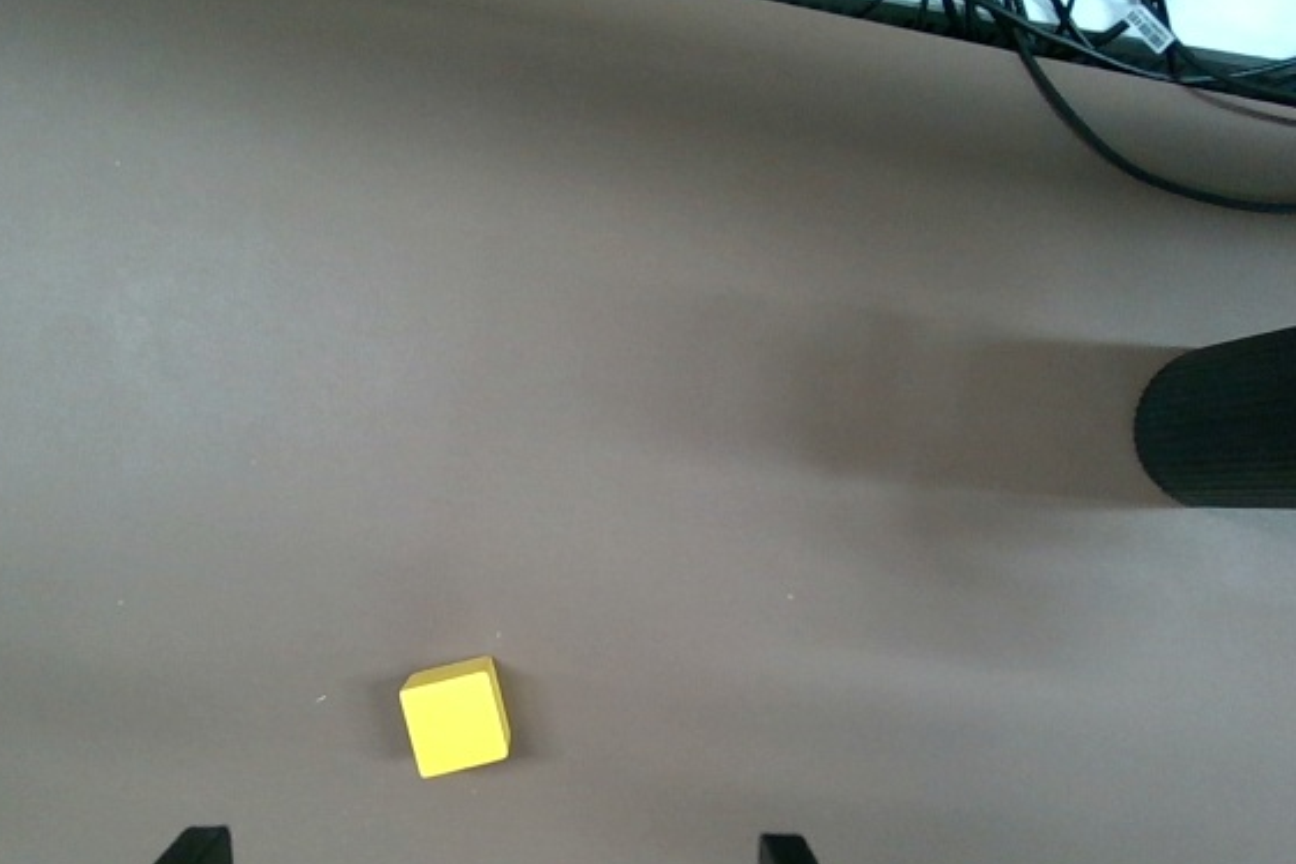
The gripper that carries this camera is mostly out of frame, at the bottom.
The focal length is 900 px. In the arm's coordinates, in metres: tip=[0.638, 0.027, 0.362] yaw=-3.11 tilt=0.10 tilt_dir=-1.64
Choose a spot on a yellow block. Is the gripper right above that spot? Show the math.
Yellow block: pixel (451, 701)
Spot straight below the gripper: (533, 622)
Offset right in the image ~ -0.043 m
Offset up in the image ~ -0.036 m
Image right, in the arm's axes = (cos(yaw), sin(yaw)) = (cos(-3.11), sin(-3.11)) = (-1.000, -0.032)
Image up, in the arm's axes = (-sin(yaw), cos(yaw)) = (0.032, -1.000)
Move = offset right * image right + offset up * image up = -0.043 * (-1.000, -0.032) + (-0.036) * (0.032, -1.000) = (0.042, 0.037) m
Target = tip + move = (0.638, 0.027) + (0.042, 0.037) = (0.680, 0.064) m
Length of the move = sqrt(0.042**2 + 0.037**2) = 0.056 m
Lined up (within 0.02 m)? 0.056 >= 0.02, so no
